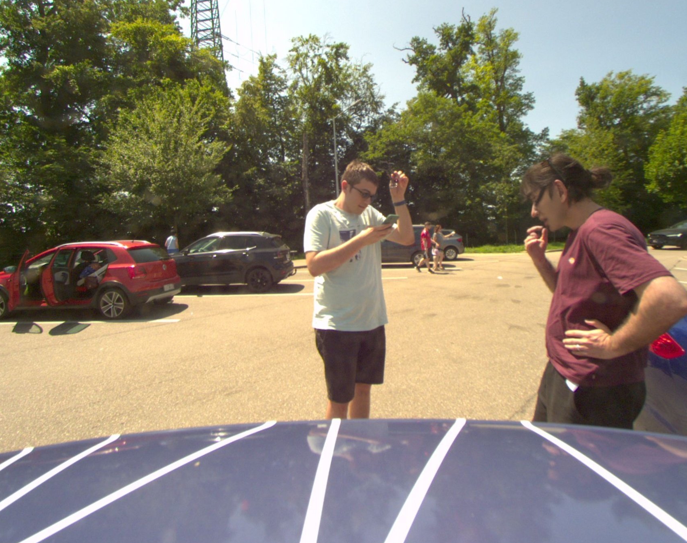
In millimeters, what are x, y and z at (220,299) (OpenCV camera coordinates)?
(-3224, 688, 9606)

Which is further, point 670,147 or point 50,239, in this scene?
point 670,147

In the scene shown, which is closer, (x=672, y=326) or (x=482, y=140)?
(x=672, y=326)

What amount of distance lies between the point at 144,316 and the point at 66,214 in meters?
16.1

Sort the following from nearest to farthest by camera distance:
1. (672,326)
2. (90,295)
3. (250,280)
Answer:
(672,326)
(90,295)
(250,280)

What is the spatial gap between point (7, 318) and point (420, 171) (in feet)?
91.2

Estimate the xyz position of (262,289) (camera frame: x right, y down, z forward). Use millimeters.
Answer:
(-2145, 442, 9630)

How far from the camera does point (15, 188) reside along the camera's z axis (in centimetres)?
2076

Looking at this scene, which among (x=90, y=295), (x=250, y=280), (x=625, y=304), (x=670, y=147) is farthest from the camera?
(x=670, y=147)

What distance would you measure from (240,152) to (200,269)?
15858 mm

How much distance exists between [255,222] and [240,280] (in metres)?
14.1

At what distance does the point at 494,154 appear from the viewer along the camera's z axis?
90.6 ft

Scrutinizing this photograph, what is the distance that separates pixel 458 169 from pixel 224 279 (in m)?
21.6

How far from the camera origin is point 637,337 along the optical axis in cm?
109

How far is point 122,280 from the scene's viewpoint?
6.80m

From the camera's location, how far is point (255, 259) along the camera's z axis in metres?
9.49

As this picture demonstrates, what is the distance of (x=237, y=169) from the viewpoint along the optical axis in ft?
82.1

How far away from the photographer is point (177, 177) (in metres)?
15.1

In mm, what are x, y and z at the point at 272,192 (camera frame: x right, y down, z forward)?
(-4485, -4943, 22428)

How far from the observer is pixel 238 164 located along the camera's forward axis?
995 inches

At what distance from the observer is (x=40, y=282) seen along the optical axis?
6.08m

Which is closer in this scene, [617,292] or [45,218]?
[617,292]

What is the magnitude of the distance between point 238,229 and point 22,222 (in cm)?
1079
